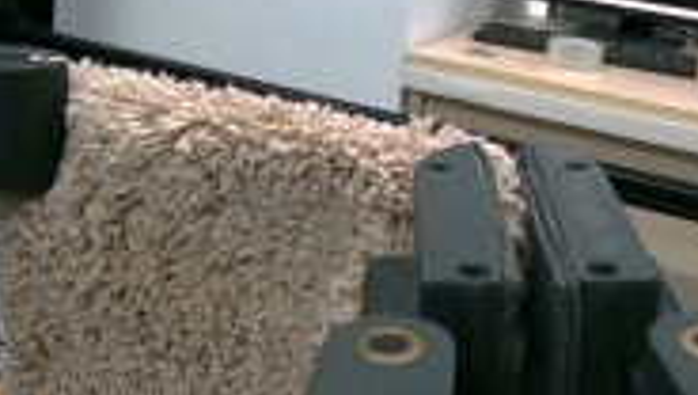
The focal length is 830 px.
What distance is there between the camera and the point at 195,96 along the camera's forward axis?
16.6 cm

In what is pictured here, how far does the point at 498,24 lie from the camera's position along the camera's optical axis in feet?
5.421

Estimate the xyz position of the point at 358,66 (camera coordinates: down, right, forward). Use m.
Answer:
(-0.239, 0.020, 1.497)

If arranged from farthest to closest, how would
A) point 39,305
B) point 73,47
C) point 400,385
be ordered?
point 73,47 → point 39,305 → point 400,385

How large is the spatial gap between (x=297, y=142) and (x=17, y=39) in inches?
59.17

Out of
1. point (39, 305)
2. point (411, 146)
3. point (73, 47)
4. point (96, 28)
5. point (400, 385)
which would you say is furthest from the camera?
point (96, 28)

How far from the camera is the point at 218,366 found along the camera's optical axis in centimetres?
16.1

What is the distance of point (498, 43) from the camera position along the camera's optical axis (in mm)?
1573

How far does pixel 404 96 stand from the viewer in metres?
1.471

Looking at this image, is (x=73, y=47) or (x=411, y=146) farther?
(x=73, y=47)

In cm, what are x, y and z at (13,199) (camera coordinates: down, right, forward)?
(0.0, -6.5, 16.8)

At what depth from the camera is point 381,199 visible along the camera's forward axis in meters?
0.126

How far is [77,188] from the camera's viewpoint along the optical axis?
6.51 inches

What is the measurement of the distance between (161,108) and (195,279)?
0.034 meters

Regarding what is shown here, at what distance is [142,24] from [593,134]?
945 millimetres

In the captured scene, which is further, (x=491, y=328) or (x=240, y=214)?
(x=240, y=214)

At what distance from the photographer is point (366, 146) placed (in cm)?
13.0

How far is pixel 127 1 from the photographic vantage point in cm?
171.7

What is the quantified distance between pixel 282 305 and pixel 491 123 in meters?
1.290

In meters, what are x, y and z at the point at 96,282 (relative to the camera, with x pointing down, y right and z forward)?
(0.017, -0.049, 0.168)

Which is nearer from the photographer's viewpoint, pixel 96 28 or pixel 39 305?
pixel 39 305

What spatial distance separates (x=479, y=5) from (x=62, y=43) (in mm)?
819

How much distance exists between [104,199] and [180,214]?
1.6 cm
